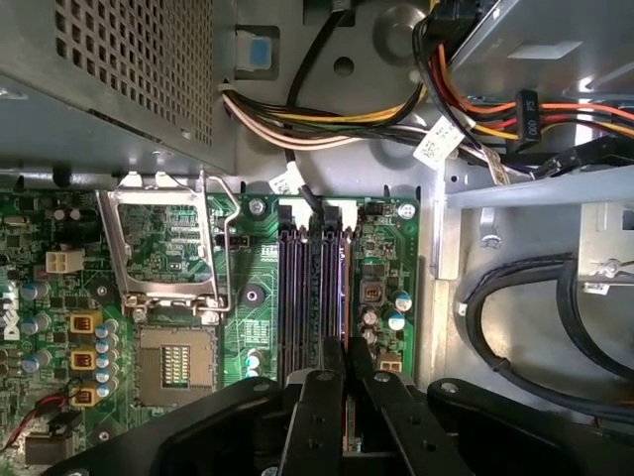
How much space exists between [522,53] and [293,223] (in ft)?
0.354

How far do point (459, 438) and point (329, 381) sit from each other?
1.51 inches

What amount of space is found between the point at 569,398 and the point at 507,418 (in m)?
0.134

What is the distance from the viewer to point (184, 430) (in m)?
0.088

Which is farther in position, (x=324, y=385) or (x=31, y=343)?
(x=31, y=343)

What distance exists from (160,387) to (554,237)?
0.213 metres

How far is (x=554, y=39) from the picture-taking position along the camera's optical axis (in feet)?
0.390

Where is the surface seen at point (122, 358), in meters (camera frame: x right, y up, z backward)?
(-0.097, -0.058, -0.193)

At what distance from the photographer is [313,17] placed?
191 millimetres

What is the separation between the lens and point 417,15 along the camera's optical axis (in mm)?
192

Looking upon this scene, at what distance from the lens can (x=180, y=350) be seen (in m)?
0.193

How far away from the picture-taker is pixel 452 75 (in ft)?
0.493

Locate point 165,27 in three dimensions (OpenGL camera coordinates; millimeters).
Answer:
(-43, 60, -108)

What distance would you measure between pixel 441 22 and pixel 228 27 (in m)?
0.101

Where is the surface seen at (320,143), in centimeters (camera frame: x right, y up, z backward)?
(0.1, 4.8, -18.9)

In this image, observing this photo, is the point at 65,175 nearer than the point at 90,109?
No

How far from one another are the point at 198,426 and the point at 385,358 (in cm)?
11.5

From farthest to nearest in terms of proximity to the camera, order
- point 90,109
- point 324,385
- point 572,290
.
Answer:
point 572,290
point 324,385
point 90,109

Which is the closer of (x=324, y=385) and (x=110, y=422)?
(x=324, y=385)

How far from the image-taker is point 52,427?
0.193 metres

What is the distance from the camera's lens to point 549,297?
20.7 cm

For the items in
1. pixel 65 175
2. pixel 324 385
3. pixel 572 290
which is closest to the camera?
pixel 324 385

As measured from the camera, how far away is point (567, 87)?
162 mm
